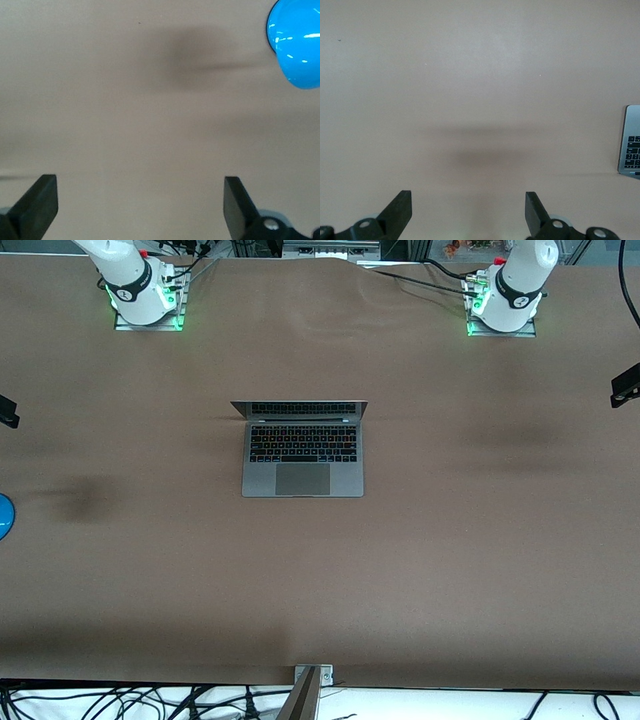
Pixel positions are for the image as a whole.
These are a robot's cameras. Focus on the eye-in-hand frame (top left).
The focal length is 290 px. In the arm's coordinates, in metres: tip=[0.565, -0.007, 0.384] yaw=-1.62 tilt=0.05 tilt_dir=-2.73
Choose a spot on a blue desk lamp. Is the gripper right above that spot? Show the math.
Blue desk lamp: pixel (313, 38)
Spot straight below the gripper: (149, 78)
Gap right in the picture ≈ 0.177 m
Gap up in the picture ≈ 0.079 m
Picture right, in the arm's axes = (cos(yaw), sin(yaw)) = (cos(-1.62), sin(-1.62)) = (-0.049, -0.999)
Picture up, in the arm's axes = (-sin(yaw), cos(yaw)) = (0.999, -0.049)
Move = gap right × picture right + gap up × picture up = 0.177 × (-0.049, -0.999) + 0.079 × (0.999, -0.049) = (0.070, -0.181) m
New position = tip + move = (0.565, -0.007) + (0.070, -0.181) = (0.635, -0.188) m
Length of the move = √(0.070² + (-0.181)²) = 0.194 m
Lined up (within 0.02 m)? 0.194 ≥ 0.02, so no
